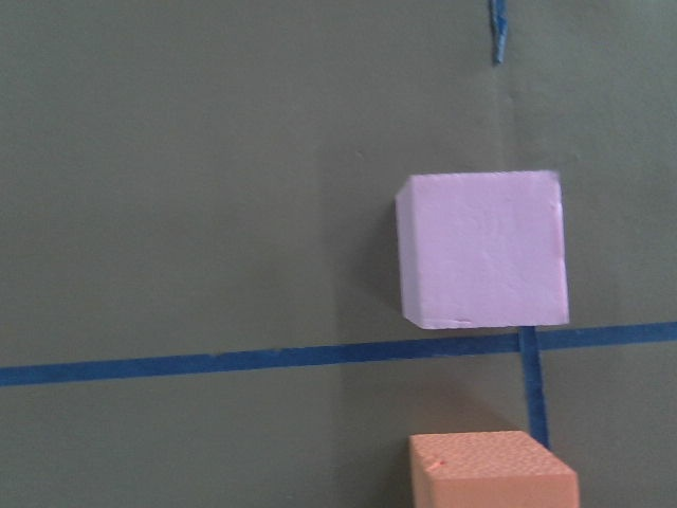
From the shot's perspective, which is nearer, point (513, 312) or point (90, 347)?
point (513, 312)

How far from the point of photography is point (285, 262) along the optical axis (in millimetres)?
244

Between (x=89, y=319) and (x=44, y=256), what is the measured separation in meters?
0.038

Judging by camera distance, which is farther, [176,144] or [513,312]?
[176,144]

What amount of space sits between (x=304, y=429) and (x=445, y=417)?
0.070m

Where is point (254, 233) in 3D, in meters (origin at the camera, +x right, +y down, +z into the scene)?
(-0.042, -0.012, 0.245)

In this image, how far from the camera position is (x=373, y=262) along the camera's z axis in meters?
0.245

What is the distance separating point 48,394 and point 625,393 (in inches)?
11.27

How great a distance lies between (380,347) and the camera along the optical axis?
0.243 meters

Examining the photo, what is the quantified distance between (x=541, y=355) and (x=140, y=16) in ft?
0.861

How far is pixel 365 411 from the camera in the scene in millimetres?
243

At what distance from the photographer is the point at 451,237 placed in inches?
7.13

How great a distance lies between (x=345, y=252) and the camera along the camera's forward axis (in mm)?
245

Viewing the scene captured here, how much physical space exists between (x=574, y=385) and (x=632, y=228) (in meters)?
0.084

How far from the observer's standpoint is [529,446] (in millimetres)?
216

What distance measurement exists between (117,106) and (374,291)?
0.519ft

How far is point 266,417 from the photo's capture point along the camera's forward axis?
0.242 m

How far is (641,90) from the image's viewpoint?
24.8 centimetres

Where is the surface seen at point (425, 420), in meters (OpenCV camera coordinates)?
(0.043, 0.081, 0.243)

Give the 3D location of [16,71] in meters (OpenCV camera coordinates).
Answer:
(-0.162, -0.093, 0.246)

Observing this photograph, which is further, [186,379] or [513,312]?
[186,379]
